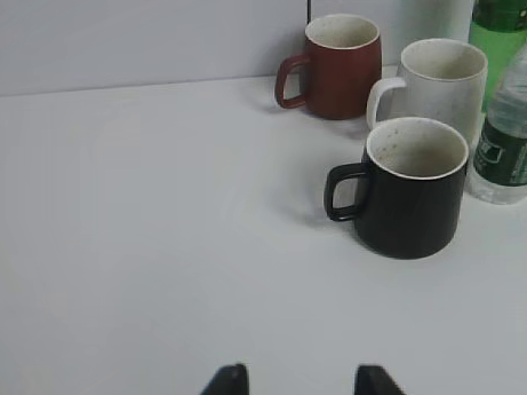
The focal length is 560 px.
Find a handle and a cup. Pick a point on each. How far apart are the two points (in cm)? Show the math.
Handle: pixel (290, 63), depth ≈ 58.0 cm
Cup: pixel (402, 212), depth ≈ 44.3 cm
Gap across the image ≈ 18.5 cm
Depth gap = 58.0 − 44.3 = 13.7 cm
Total distance = √(gap across the image² + depth gap²) = √(18.5² + 13.7²) = 23.0 cm
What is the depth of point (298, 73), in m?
0.623
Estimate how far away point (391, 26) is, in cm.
67.1
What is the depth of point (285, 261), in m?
0.473
